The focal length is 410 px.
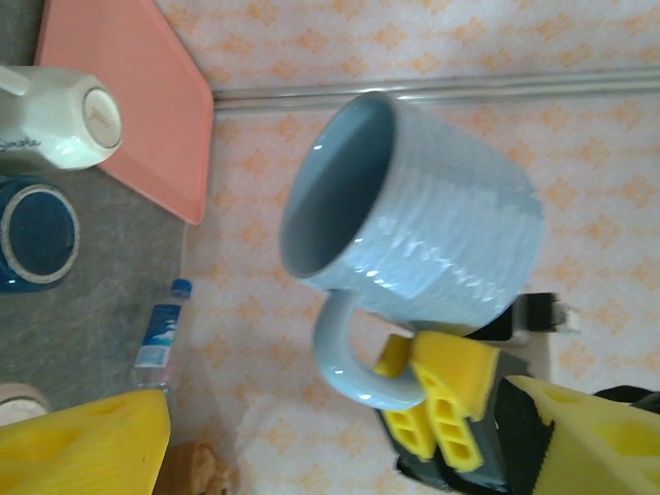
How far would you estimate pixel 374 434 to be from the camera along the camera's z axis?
0.683m

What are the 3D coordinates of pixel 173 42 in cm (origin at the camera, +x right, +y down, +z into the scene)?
(-23.6, -32.2, 62.9)

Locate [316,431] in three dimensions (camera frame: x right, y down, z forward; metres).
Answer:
(-0.015, 0.315, 0.695)

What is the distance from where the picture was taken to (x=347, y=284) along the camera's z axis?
163 mm

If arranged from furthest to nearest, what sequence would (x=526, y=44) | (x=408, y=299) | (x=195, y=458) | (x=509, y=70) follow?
(x=509, y=70)
(x=526, y=44)
(x=195, y=458)
(x=408, y=299)

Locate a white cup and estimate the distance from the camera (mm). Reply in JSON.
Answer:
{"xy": [62, 113], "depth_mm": 281}

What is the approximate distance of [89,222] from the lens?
1.493 ft

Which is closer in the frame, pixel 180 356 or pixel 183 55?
pixel 180 356

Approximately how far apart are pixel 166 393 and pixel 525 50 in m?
0.751

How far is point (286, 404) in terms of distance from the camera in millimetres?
709

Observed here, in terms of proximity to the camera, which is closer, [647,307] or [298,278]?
[298,278]

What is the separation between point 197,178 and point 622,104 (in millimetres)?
775

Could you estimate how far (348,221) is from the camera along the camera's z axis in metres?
0.234

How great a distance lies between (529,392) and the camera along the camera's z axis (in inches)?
3.16

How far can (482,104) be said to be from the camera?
0.755 m

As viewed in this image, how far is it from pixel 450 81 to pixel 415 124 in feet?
2.180

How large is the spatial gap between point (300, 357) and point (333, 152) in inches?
21.94

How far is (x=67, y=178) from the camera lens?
1.383 ft
